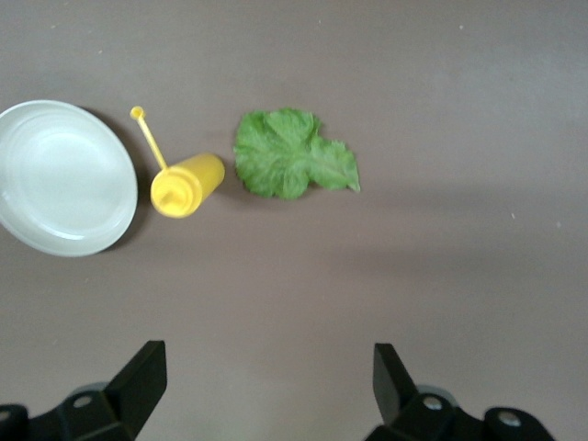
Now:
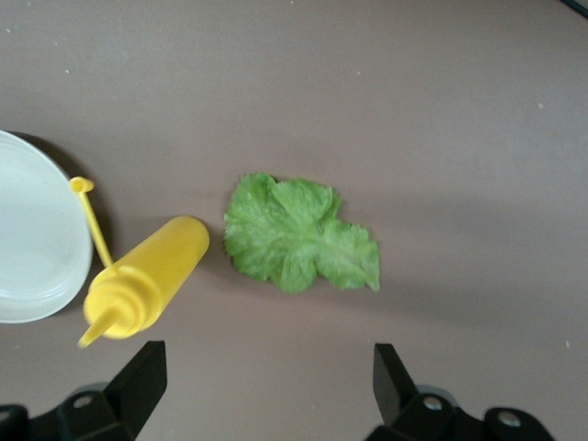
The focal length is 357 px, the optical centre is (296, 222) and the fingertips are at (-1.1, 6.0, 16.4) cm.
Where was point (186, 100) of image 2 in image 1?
[193, 62]
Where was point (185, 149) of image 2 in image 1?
[197, 100]
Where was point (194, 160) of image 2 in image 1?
[205, 108]
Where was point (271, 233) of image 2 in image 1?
[271, 156]
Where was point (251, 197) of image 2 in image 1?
[252, 129]
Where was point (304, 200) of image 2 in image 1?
[292, 124]
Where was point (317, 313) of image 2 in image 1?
[314, 217]
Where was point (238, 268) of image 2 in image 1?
[249, 189]
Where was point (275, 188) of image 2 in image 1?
[268, 118]
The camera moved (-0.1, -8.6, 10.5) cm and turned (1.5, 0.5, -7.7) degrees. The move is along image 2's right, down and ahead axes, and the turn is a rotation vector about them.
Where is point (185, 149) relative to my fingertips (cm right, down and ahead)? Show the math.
Same point in image 1: (197, 100)
Lens distortion: small
Corrected for the turn = (197, 100) rotated by (-1.5, -0.5, 7.7) degrees = (211, 98)
Parallax in y = 98 - 149 = -51 px
Pixels from centre = 98 - 222 = -124 px
Depth = (focal length · move down - pixels from centre · move ahead) / parallax = (357 · (-8.6) - (-124) · 10.5) / (-51) = (-3070.2 - (-1302)) / (-51) = -1768.2 / (-51) = 34.7 cm
Right of the camera = (x - centre x) · depth / focal length = (185 - 296) · 34.7 / 357 = -10.8 cm
Down from the camera = (y - centre y) · depth / focal length = (149 - 222) · 34.7 / 357 = -7.1 cm
From the fingertips = (right, down, depth) - fingertips = (-10.8, -7.1, 34.7) - (-1.1, 6.0, 16.4) = (-9.7, -13.1, 18.3) cm
Would closing now pinch that exact spot? no
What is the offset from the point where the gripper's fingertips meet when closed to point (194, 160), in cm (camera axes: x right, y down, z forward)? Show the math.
Same point in image 1: (205, 108)
Lens distortion: small
Corrected for the turn = (205, 108) rotated by (-1.5, -0.5, 7.7) degrees = (218, 107)
Parallax in y = 107 - 160 = -53 px
Pixels from centre = 107 - 222 = -115 px
Depth = (focal length · move down - pixels from centre · move ahead) / parallax = (357 · (-8.6) - (-115) · 10.5) / (-53) = (-3070.2 - (-1207.5)) / (-53) = -1862.7 / (-53) = 35.1 cm
Right of the camera = (x - centre x) · depth / focal length = (194 - 296) · 35.1 / 357 = -10.0 cm
Down from the camera = (y - centre y) · depth / focal length = (160 - 222) · 35.1 / 357 = -6.1 cm
From the fingertips = (right, down, depth) - fingertips = (-10.0, -6.1, 35.1) - (-1.1, 6.0, 16.4) = (-8.9, -12.1, 18.7) cm
Would closing now pinch that exact spot? no
